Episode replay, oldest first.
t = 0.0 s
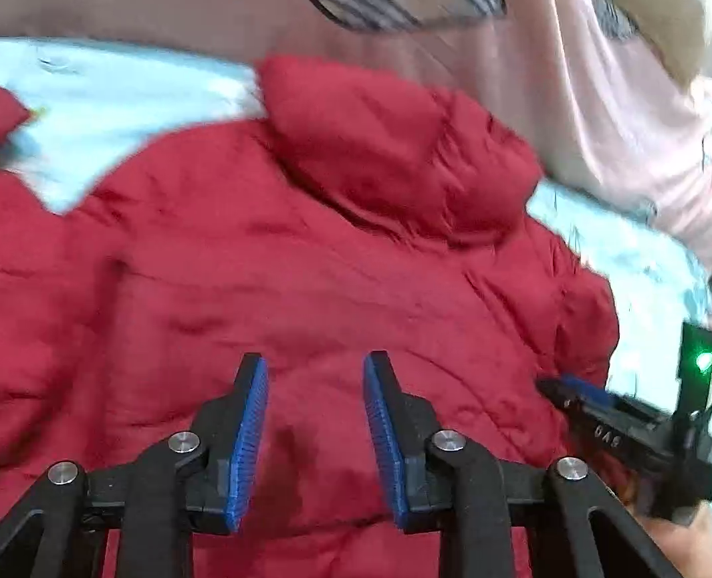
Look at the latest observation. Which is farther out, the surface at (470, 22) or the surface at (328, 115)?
surface at (470, 22)
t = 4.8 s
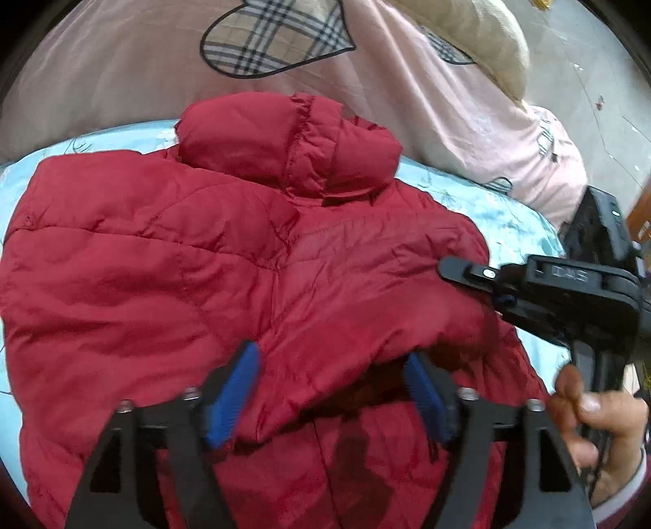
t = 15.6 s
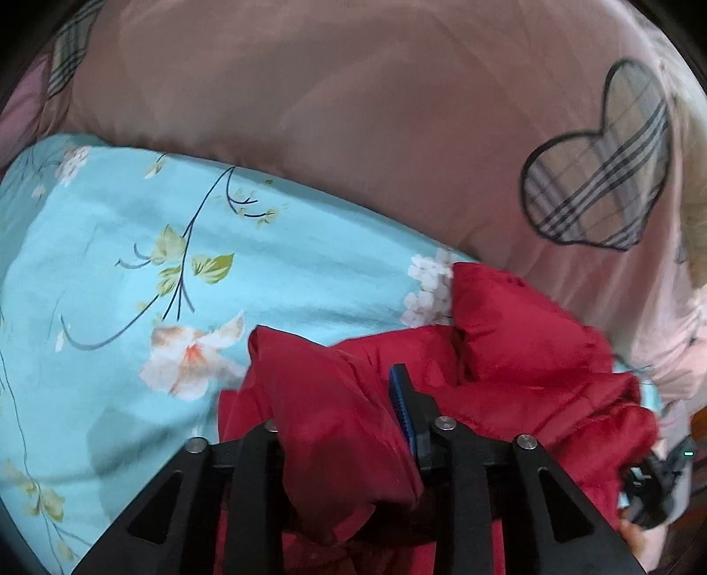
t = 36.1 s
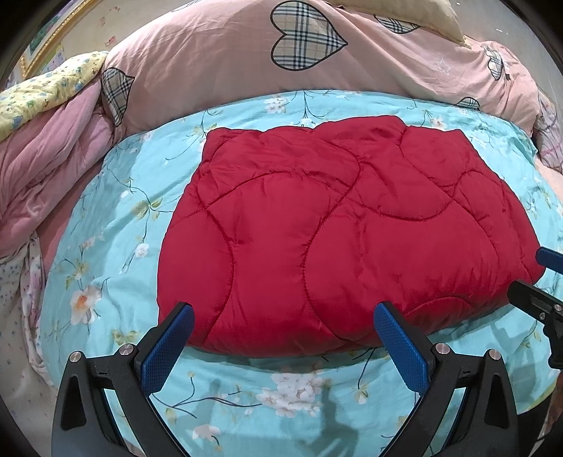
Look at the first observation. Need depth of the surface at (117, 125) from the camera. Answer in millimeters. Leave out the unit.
243
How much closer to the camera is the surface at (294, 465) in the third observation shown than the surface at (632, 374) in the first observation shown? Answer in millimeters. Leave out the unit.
350
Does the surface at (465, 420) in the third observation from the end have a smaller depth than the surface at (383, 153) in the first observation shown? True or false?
True.
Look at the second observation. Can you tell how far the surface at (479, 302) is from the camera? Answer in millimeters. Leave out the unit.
152
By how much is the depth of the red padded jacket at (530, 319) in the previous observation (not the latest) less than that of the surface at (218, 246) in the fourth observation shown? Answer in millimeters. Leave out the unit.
48
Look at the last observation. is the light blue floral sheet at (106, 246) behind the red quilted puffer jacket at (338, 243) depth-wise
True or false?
True.
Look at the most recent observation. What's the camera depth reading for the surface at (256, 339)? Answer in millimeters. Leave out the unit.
166
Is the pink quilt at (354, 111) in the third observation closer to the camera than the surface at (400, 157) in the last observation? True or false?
True.
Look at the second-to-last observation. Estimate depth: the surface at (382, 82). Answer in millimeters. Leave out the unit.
125
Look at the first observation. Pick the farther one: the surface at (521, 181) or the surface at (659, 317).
surface at (659, 317)
